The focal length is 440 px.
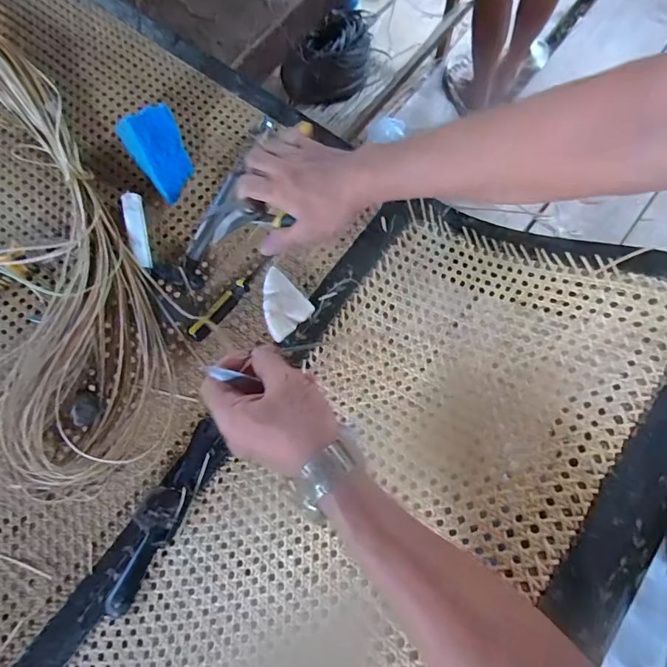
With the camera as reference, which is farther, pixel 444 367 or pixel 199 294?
pixel 199 294

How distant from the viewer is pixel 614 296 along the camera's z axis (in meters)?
0.41

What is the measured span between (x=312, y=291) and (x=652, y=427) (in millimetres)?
352

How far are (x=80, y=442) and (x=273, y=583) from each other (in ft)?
0.80

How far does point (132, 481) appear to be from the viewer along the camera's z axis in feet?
1.55

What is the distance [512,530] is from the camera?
1.141ft

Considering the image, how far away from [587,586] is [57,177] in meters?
0.70

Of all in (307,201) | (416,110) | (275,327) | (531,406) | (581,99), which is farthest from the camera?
(416,110)

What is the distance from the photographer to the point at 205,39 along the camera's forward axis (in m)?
0.71

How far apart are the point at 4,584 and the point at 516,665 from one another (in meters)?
0.48

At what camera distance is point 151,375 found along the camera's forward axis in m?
0.50

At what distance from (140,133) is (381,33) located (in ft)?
4.05

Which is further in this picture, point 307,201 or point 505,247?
point 505,247

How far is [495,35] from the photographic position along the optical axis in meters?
1.28

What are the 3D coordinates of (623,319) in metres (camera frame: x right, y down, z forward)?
(0.258, -0.013, 0.394)

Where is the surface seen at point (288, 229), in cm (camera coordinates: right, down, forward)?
(-4.9, -11.1, 47.4)

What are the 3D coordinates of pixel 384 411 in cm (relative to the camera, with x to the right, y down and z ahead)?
(5.1, 7.8, 44.1)

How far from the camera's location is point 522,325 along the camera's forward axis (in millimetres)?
434

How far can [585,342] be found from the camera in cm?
39.8

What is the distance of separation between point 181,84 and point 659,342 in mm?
628

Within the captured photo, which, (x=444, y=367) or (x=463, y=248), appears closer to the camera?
(x=444, y=367)

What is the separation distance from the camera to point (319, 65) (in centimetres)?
132.1

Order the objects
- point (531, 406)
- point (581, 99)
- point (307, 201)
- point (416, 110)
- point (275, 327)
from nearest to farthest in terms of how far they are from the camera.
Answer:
point (581, 99) → point (531, 406) → point (307, 201) → point (275, 327) → point (416, 110)
